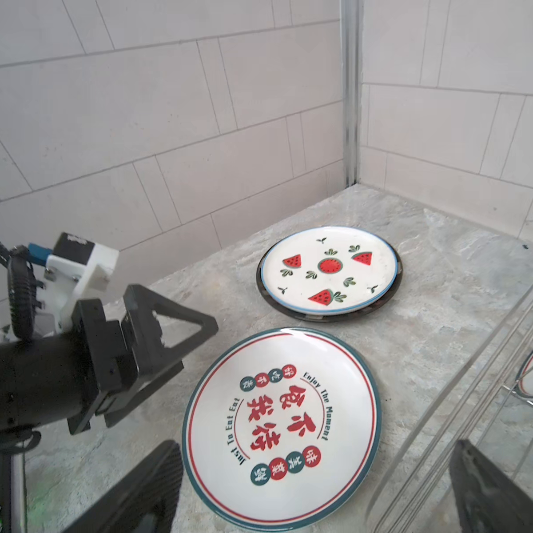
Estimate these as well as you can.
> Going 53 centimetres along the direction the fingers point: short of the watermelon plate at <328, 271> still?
nope
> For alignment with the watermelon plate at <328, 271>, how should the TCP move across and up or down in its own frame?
3.8 centimetres right / 10.3 centimetres down
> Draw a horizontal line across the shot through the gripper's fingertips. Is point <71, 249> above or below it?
above
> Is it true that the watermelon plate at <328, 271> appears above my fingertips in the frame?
yep
